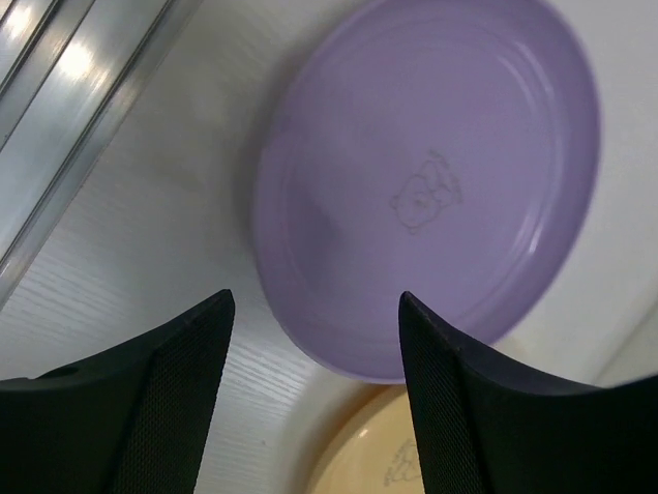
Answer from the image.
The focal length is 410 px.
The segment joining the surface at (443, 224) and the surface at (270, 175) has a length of 0.105 m.
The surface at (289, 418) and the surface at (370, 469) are 0.089 m apart.
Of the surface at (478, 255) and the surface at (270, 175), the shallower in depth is the surface at (270, 175).
